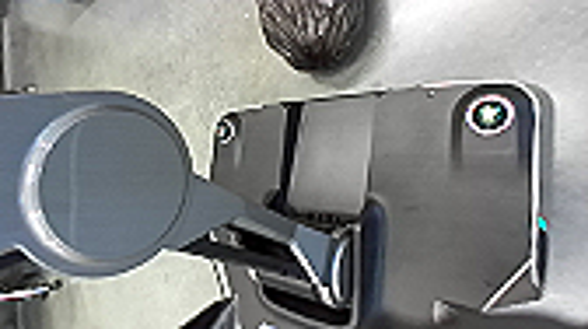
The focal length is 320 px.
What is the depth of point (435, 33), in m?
0.74
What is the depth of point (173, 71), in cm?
135.6
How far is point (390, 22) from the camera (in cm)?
79.5
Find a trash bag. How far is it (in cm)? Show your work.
Position in the image: (309, 26)
Edges: (267, 35), (355, 35)
Size in pixels = 355 - 267 = 88 px
Real size ≈ 21.7 cm
Depth = focal length · real size / size in pixels = 320 · 21.7 / 88 = 78.9 cm
